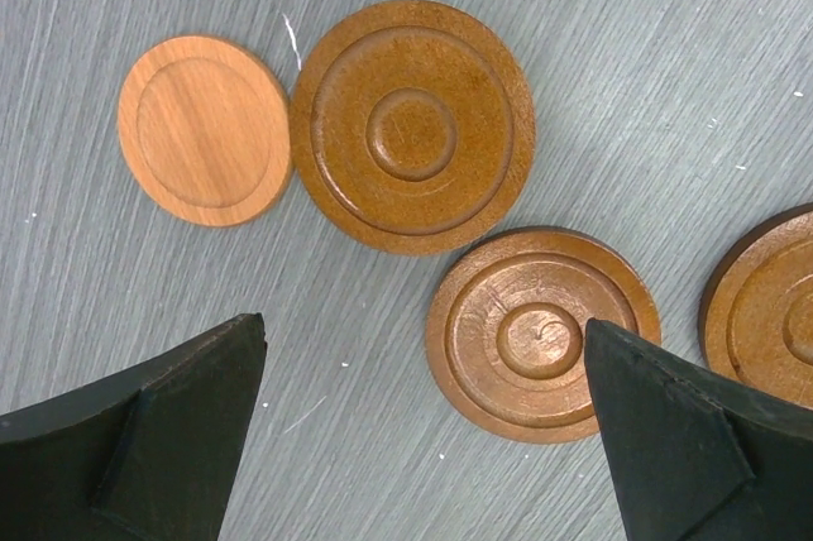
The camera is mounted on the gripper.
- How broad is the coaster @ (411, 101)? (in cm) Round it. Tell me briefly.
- 11 centimeters
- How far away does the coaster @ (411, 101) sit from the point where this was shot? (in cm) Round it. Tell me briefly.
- Roughly 24 centimeters.
